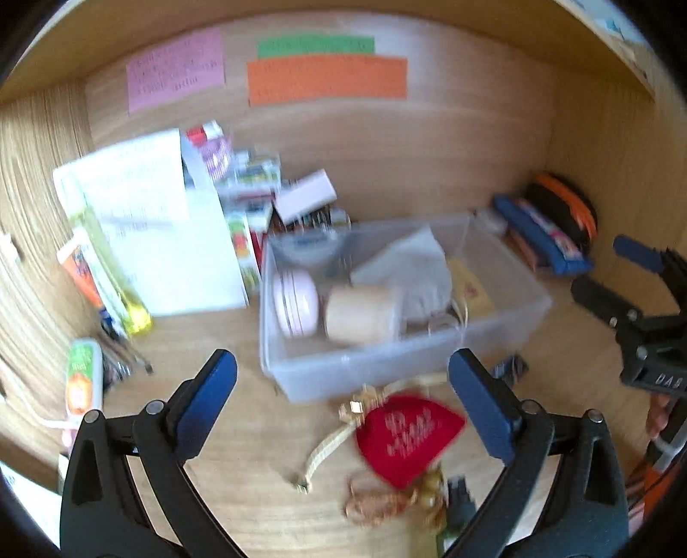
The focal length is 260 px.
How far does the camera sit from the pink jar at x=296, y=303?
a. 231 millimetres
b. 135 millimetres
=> a
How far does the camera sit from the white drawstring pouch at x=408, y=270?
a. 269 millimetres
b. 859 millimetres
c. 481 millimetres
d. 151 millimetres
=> a
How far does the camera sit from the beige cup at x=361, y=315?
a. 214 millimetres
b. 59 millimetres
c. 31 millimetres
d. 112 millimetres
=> a
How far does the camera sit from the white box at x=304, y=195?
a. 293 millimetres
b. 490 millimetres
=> a
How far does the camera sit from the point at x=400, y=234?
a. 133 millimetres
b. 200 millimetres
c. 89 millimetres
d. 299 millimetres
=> d
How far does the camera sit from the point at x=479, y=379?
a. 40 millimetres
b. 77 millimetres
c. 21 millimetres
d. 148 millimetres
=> b
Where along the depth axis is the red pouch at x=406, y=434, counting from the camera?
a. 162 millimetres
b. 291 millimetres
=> a
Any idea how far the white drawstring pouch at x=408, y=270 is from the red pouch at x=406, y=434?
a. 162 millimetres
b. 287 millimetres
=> a
